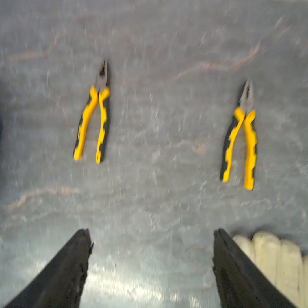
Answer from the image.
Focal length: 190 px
**How far does the TCP still need to travel forward to reach the level of the cream work glove seen at (281,259) in centimeters?**
11.4 cm

**Do we move right or left to line up with the cream work glove seen at (281,259)?**
right

